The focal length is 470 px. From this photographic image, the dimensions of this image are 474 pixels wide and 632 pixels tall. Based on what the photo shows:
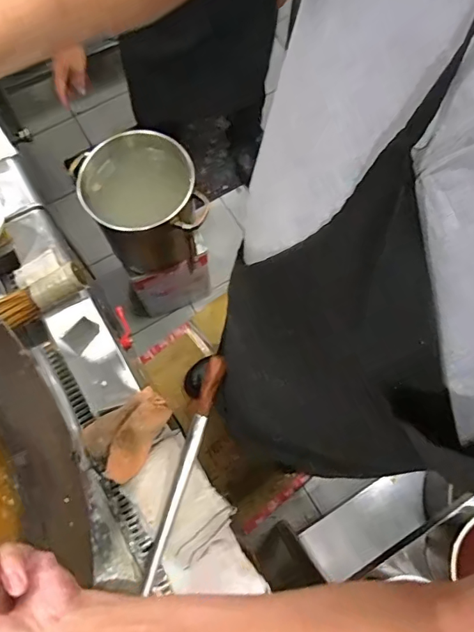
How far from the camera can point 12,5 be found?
1.137 ft

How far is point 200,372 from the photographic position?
1.512 meters

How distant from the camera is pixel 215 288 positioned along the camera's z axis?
162.1 cm

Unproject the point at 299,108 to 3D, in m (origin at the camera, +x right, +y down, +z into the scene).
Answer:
(0.038, -0.126, 0.284)

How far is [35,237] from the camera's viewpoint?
86.1 cm

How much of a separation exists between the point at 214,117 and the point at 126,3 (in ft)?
4.288

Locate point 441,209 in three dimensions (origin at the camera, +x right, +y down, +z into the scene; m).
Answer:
(0.089, -0.047, 0.204)

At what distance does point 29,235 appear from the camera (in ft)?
2.795

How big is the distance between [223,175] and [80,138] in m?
0.586

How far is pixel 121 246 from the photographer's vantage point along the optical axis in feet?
4.125

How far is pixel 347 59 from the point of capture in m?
0.237

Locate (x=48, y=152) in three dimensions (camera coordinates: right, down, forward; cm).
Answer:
(-71.6, -61.9, 177.0)

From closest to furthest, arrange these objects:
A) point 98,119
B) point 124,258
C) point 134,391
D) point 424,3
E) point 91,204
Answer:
point 424,3, point 134,391, point 91,204, point 124,258, point 98,119

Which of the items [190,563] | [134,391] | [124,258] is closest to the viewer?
[190,563]

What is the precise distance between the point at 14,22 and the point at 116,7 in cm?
8.1

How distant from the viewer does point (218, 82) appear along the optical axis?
1.515 metres

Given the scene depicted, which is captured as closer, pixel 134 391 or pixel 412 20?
pixel 412 20

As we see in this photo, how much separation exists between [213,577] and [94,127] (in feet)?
5.648

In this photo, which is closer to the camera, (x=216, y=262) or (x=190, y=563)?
(x=190, y=563)

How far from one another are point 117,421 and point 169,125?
1.191 m

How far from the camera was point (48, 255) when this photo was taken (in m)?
0.807

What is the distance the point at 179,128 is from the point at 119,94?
1.352 feet

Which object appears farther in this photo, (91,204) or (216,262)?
(216,262)
